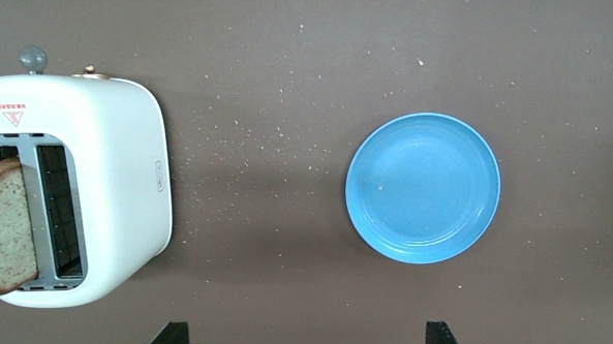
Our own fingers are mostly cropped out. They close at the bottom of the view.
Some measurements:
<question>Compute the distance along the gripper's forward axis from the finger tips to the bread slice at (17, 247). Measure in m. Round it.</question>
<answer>0.19</answer>
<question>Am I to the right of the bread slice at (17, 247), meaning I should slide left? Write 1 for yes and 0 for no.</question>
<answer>1</answer>
